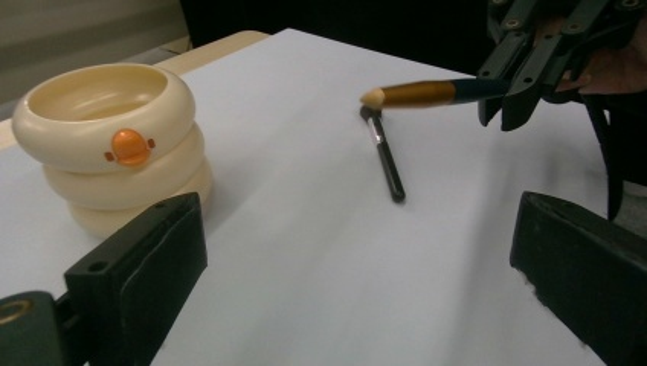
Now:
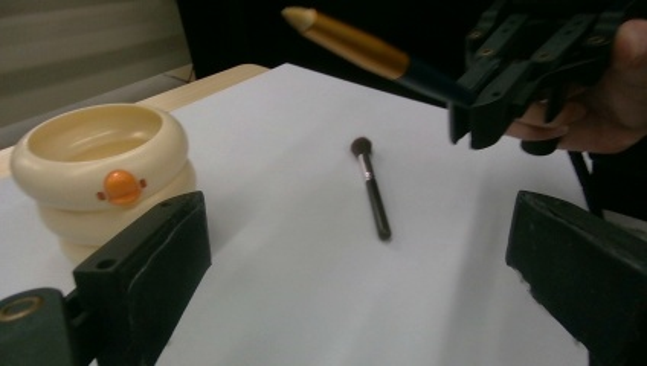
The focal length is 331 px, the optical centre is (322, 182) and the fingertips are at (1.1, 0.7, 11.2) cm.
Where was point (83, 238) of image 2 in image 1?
[92, 202]
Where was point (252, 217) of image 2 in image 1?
[261, 183]
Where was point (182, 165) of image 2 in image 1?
[189, 127]
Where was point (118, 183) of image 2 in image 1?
[125, 143]
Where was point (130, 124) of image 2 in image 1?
[133, 86]
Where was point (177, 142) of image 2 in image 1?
[184, 102]
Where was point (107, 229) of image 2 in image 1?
[116, 193]
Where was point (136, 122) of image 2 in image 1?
[140, 84]
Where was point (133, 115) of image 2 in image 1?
[136, 76]
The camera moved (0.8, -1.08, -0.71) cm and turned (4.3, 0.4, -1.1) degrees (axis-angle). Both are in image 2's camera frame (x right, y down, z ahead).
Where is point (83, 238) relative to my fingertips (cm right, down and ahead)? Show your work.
Match in image 1: (92, 202)
Lens distortion: small
Without the rotation = (92, 202) rotated by (-4.3, -0.4, 1.1) degrees = (86, 223)
Disparity in y = 223 - 238 = -15 px
Pixels from centre = 223 - 182 = 41 px
Depth = (focal length * move down - pixels from centre * move ahead) / disparity = (331 * (-1.08) - 41 * (-0.71)) / (-15) = (-357.48 - (-29.11)) / (-15) = -328.37 / (-15) = 21.9 cm
Right of the camera ≈ -16.0 cm
Down from the camera ≈ 3.7 cm
Offset = (right, down, depth) - fingertips = (-16.0, 3.7, 21.9) - (1.1, 0.7, 11.2) = (-17.1, 3.0, 10.7) cm
Is that point where the fingertips would close? no
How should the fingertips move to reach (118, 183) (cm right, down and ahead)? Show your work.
Match in image 1: (125, 143)
Lens distortion: small
Without the rotation = (125, 143) rotated by (-4.3, -0.4, 1.1) degrees = (124, 164)
Disparity in y = 164 - 183 = -19 px
Pixels from centre = 164 - 182 = -18 px
Depth = (focal length * move down - pixels from centre * move ahead) / disparity = (331 * (-1.08) - (-18) * (-0.71)) / (-19) = (-357.48 - 12.78) / (-19) = -370.26 / (-19) = 19.5 cm
Right of the camera = (x - centre x) * depth / focal length = (118 - 322) * 19.5 / 331 = -12.0 cm
Down from the camera = (y - centre y) * depth / focal length = (183 - 182) * 19.5 / 331 = 0.1 cm
Offset = (right, down, depth) - fingertips = (-12.0, 0.1, 19.5) - (1.1, 0.7, 11.2) = (-13.1, -0.6, 8.3) cm
Is that point where the fingertips would close? no
